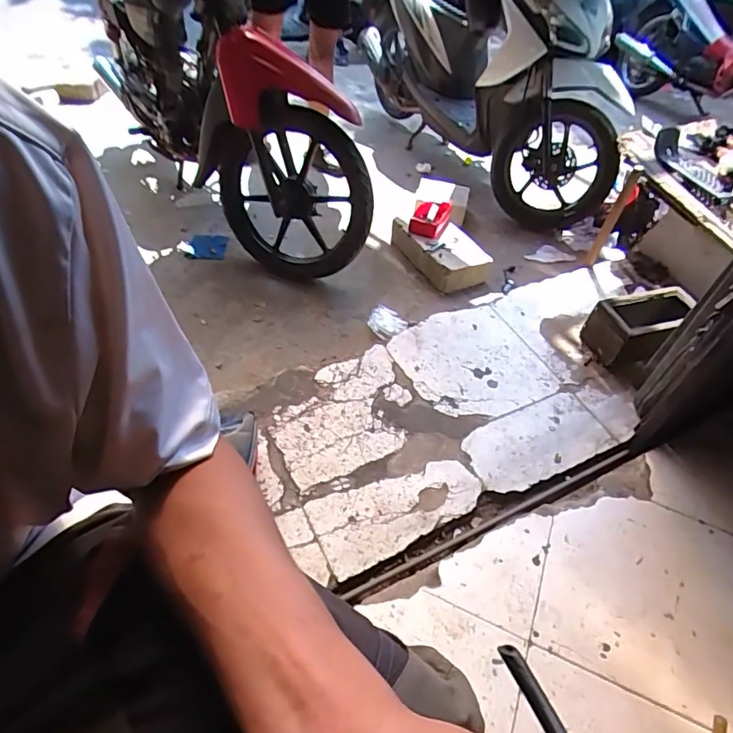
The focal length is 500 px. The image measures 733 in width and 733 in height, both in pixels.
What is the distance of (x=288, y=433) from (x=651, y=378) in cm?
92.3

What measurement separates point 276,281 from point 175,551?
1.463 m

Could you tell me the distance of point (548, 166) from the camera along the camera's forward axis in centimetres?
185.0

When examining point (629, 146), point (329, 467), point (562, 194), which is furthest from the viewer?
point (562, 194)

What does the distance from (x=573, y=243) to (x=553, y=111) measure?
1.584 ft

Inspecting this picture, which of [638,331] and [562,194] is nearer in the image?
[638,331]

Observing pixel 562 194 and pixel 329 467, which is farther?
pixel 562 194

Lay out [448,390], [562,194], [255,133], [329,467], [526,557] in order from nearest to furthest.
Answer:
[526,557]
[329,467]
[448,390]
[255,133]
[562,194]

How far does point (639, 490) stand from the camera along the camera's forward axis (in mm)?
1111

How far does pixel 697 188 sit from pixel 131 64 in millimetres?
2113

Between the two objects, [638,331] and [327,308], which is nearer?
[638,331]

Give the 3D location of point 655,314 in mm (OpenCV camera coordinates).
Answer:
(810, -145, 1409)

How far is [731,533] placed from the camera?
1.050 m

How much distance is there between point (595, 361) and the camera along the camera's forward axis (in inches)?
56.01

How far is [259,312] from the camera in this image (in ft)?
5.264

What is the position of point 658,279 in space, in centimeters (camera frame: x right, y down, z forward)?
(93.6, -27.9, 161.0)

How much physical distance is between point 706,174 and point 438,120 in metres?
1.029

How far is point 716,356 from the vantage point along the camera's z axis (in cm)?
102.2

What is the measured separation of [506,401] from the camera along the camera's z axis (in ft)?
4.293

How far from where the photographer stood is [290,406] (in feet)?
4.021

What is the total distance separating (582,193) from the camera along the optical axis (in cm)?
194.9

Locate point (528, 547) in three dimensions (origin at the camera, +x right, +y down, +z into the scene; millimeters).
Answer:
(322, 359, 1000)

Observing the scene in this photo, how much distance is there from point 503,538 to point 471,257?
1.015 meters
